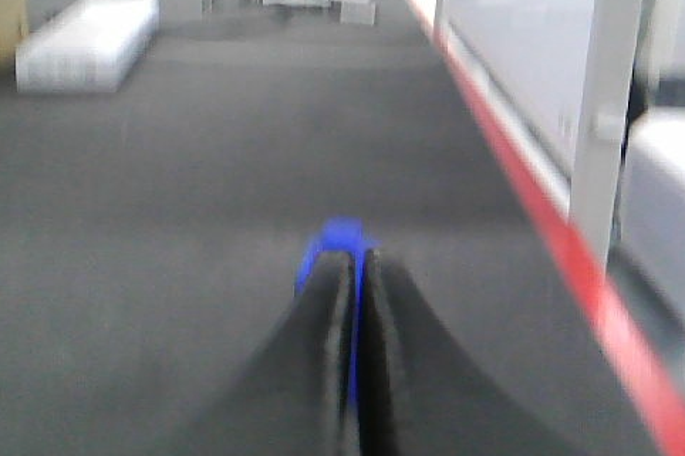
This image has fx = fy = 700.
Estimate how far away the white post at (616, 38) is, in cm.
58.1
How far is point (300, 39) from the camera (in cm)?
148.7
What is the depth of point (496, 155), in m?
0.825
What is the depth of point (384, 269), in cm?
11.9
